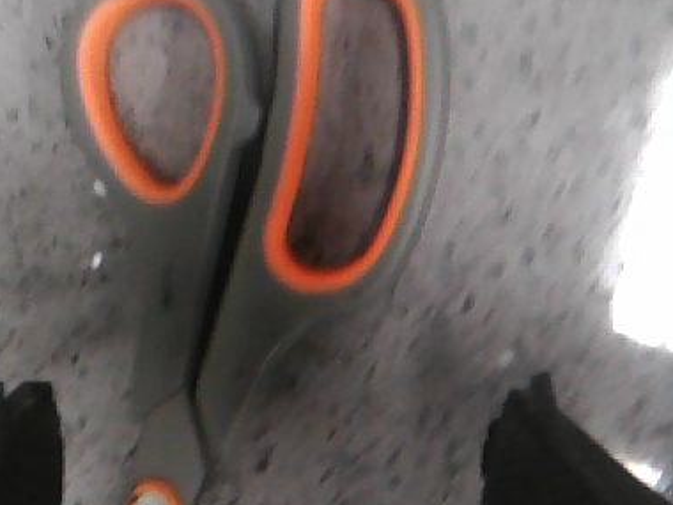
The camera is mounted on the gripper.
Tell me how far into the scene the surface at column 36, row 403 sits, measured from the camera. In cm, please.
10.5
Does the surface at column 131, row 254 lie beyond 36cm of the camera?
No.
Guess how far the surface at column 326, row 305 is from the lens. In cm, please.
16.7
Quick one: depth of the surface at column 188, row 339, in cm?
17.2
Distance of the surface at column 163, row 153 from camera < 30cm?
Yes.
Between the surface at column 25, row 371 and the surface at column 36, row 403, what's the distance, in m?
0.090
